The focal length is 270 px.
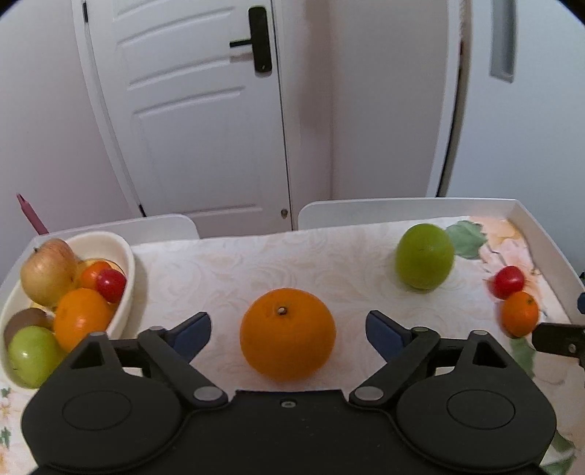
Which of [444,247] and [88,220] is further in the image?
[88,220]

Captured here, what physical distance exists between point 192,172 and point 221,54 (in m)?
0.535

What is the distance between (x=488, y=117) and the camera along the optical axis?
0.245m

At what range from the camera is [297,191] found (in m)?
1.227

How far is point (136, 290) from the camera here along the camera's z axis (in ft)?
0.770

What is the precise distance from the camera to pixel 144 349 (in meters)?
0.079

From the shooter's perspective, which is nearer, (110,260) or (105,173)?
(110,260)

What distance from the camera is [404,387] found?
0.209 feet

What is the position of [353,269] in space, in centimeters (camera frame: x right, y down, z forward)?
(5.7, 1.4, 23.8)

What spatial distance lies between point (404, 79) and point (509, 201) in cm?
23.2

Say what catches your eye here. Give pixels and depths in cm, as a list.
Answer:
- orange [288,334]: 14.9 cm
- cloth [256,263]: 24.9 cm
- bowl [124,256]: 23.0 cm

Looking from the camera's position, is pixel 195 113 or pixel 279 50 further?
pixel 195 113

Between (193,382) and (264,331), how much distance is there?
8.8 centimetres

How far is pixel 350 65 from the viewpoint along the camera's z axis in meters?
0.579

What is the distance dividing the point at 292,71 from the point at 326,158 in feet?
1.327

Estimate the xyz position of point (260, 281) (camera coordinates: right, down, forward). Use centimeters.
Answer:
(-2.4, 2.4, 23.4)

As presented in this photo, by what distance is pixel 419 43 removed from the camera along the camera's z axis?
0.798ft

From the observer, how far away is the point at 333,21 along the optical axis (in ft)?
2.025
